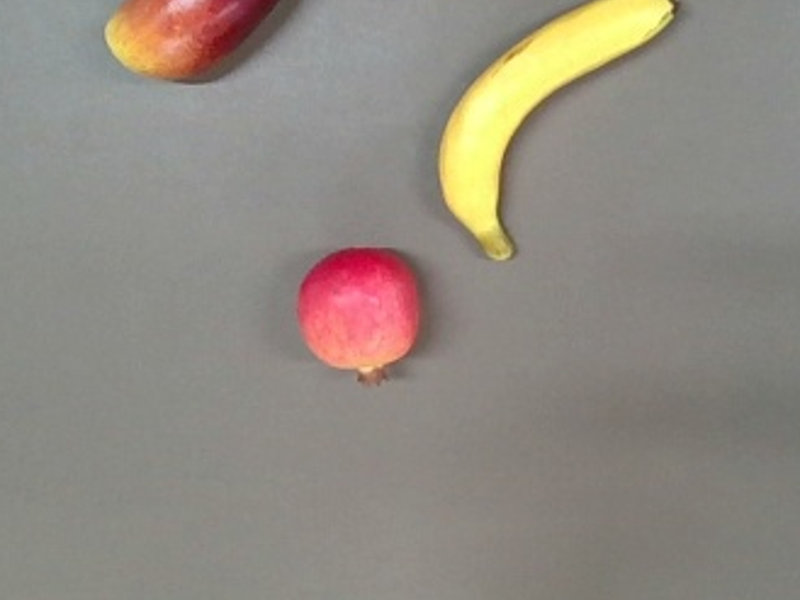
Tap the plain red fruit at (361,307) on its right side, camera view. Does the plain red fruit at (361,307) end up closer or farther, relative to the banana? Farther.
Would rotating the camera to the left push the banana further from the centre of view? Yes.
